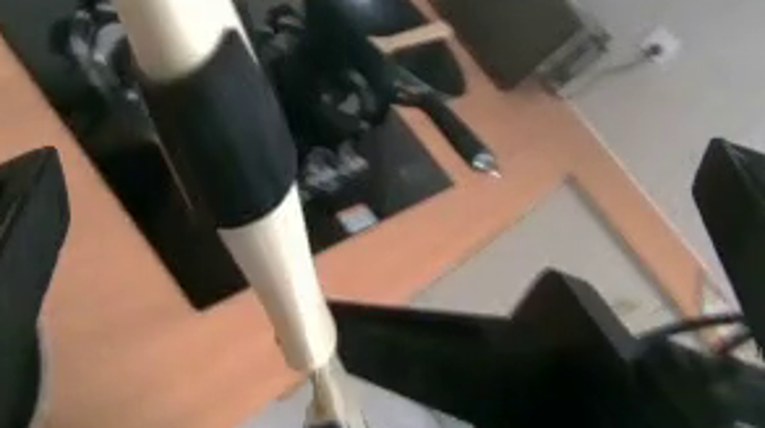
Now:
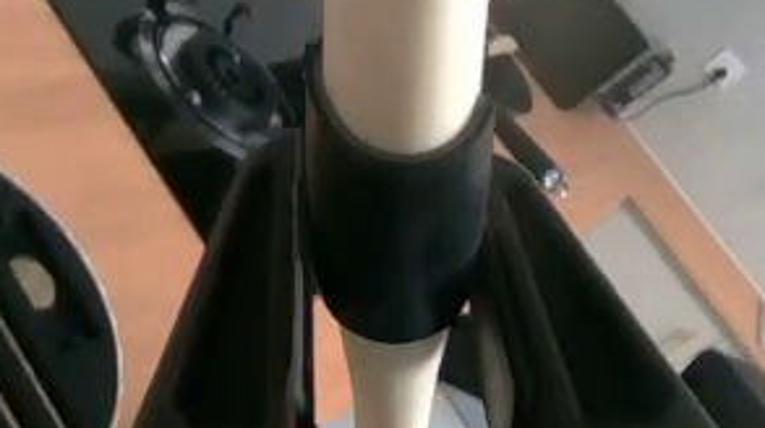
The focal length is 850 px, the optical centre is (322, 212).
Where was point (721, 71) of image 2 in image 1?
[657, 48]
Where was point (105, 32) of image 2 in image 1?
[39, 34]
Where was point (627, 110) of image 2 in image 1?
[567, 88]
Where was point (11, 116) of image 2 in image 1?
out of view
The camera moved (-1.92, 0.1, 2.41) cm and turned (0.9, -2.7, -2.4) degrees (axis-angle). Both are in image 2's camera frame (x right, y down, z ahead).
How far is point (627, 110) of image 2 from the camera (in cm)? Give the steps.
In image 1: (567, 88)
Lens distortion: small
With the camera's turn undone = (567, 88) rotated by (-0.9, 2.7, 2.4) degrees = (615, 111)
Parallax in x = 615 - 627 = -12 px
Pixels from centre = 615 - 322 = 293 px
Depth = (focal length * move right - pixels from centre * move ahead) / parallax = (850 * (-1.92) - 293 * 2.41) / (-12) = (-1632 - 706.13) / (-12) = -2338.13 / (-12) = 194.8 cm
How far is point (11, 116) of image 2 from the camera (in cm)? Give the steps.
In image 1: out of view, so can't triangulate
Depth by eye: about 62.4 cm
